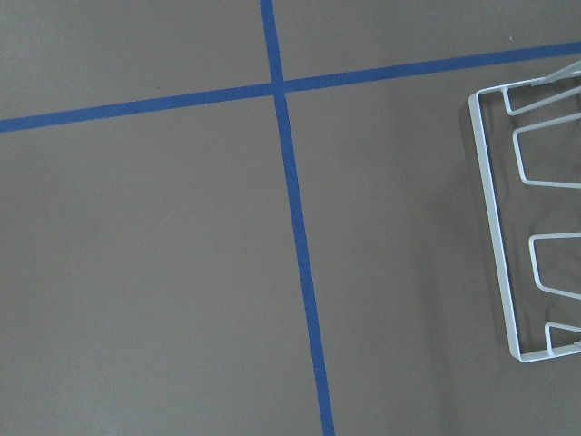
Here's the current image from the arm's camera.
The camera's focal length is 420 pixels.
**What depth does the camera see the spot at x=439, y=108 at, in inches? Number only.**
13.9

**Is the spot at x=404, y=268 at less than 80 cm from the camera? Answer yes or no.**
Yes.

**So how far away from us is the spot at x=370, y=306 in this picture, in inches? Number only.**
14.2

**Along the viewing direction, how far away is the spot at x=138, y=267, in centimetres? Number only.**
35.3

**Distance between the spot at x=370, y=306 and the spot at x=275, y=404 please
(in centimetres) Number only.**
11.7

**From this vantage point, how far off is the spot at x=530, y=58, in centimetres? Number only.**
35.5

